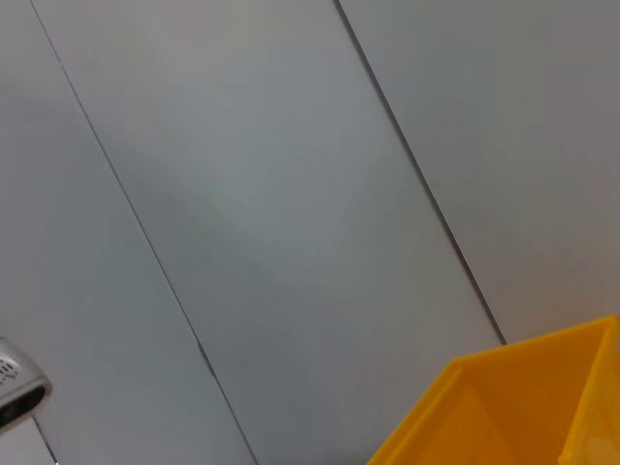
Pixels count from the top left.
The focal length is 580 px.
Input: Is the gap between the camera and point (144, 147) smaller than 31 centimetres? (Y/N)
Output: N.
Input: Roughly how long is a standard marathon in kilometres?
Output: About 42 kilometres
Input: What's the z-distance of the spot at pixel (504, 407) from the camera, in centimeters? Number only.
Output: 49.6
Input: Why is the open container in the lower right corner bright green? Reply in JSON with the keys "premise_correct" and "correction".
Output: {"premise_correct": false, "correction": "The container is yellow-orange, not bright green."}
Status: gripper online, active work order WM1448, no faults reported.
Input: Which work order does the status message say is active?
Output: The active work order is WM1448.
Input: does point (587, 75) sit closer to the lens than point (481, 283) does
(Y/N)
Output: Y.
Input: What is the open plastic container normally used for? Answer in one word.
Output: Storage
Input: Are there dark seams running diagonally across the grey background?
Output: Yes, thin dark seams run diagonally across it.
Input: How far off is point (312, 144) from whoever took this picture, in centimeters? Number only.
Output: 60.5
